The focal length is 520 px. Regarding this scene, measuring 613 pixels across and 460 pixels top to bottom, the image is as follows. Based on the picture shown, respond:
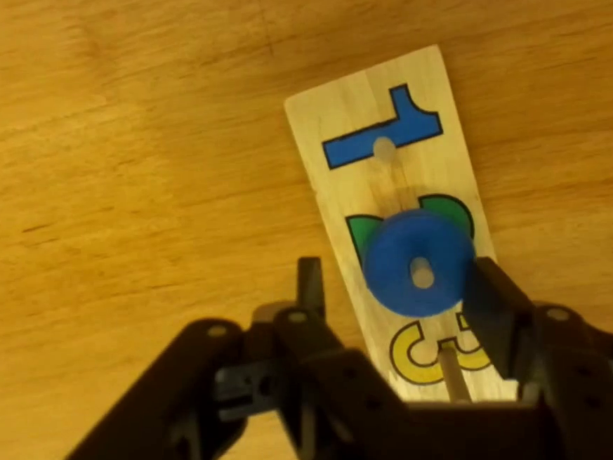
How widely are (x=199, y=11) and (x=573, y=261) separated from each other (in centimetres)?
16.4

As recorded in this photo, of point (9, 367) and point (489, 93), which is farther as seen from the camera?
point (9, 367)

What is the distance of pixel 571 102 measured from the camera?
0.583ft

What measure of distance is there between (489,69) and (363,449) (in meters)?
0.145

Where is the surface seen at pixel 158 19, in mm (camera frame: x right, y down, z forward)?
(-52, -74, 183)

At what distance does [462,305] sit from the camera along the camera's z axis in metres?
0.193

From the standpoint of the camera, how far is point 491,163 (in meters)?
0.186

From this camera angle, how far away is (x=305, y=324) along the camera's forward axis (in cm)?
12.0

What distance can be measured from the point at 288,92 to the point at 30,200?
11.2 centimetres

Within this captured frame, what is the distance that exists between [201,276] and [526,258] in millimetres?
127

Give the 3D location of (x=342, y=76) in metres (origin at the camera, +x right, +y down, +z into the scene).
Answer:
(0.013, -0.054, 0.182)

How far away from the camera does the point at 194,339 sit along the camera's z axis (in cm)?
11.2

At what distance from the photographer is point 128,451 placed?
0.081 meters

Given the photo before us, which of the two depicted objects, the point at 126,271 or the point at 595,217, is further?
the point at 126,271

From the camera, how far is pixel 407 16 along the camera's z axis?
175 mm

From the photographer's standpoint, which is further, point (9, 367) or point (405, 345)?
point (9, 367)

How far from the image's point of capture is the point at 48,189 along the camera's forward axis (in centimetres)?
20.4

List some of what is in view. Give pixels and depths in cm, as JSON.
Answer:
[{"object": "platform", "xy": [346, 188], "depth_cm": 19.1}]
